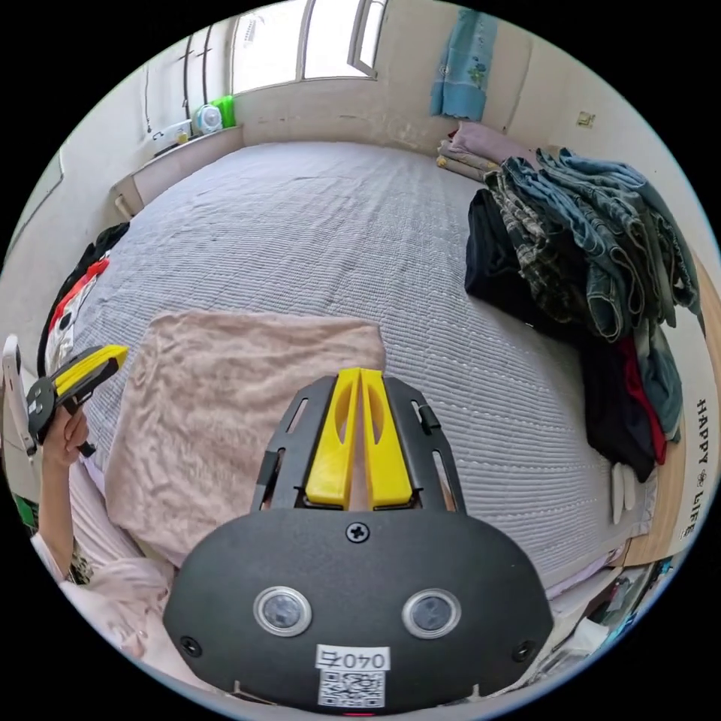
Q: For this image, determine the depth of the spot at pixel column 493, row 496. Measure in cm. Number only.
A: 21.3
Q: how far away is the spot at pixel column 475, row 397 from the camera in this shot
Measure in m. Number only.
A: 0.274
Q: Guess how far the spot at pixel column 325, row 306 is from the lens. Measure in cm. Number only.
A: 32.0
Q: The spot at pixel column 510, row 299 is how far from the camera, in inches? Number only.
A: 13.1
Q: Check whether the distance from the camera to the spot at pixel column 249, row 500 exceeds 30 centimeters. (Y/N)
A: N
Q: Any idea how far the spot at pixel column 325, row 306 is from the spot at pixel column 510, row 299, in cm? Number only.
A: 34.5
